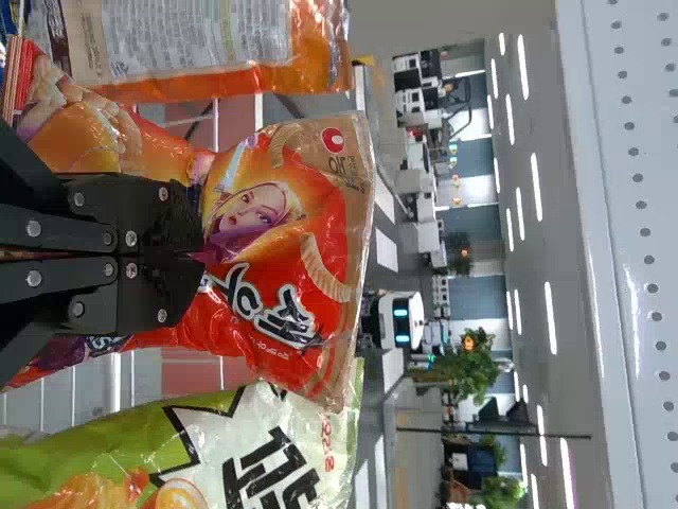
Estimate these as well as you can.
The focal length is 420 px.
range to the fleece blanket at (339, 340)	can't see any fleece blanket
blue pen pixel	no blue pen in view
